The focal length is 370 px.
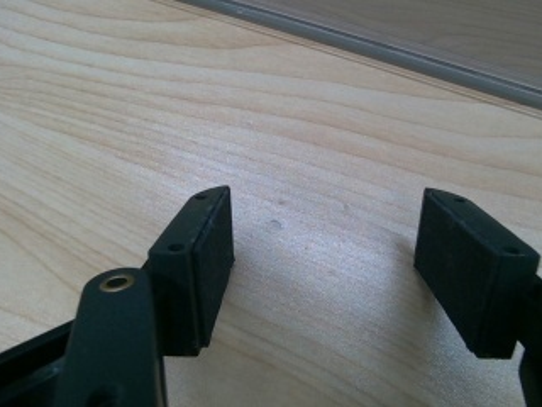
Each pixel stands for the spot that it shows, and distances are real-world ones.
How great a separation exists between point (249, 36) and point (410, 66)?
0.228 feet

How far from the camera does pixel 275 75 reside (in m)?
0.148

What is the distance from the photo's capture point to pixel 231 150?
0.132 m

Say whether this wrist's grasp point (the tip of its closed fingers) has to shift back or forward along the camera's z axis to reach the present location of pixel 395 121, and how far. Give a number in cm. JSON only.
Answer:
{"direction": "forward", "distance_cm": 2.3}

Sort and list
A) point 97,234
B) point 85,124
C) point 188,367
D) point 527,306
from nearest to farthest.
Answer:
1. point 527,306
2. point 188,367
3. point 97,234
4. point 85,124

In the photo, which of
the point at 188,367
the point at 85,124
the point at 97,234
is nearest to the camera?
the point at 188,367

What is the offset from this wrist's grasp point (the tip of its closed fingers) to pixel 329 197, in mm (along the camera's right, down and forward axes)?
(3, -8, 9)

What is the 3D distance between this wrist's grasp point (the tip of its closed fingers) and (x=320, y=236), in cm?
0.5

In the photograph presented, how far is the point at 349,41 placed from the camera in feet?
0.509

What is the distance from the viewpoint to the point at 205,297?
0.238ft

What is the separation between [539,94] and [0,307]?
19.8cm

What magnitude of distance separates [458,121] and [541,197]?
39 mm

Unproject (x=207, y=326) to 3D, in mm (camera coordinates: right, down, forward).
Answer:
(-12, 24, 73)

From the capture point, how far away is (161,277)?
2.66 inches

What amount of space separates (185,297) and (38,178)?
0.302 ft

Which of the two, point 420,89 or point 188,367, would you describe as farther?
point 420,89

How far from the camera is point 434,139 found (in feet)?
0.425

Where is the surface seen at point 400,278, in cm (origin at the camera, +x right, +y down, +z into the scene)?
(3.8, 2.2, 10.6)

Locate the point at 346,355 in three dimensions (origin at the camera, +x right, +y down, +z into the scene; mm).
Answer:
(20, 40, 97)

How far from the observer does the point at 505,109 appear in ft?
0.441

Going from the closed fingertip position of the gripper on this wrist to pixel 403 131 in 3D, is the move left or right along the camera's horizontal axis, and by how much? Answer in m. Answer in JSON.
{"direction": "right", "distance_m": 0.032}

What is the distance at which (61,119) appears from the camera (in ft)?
0.467

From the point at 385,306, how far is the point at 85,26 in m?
0.170

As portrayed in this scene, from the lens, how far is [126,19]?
0.555 feet

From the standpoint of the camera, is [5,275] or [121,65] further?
[121,65]

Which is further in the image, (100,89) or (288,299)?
(100,89)

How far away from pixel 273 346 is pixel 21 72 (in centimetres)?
14.8
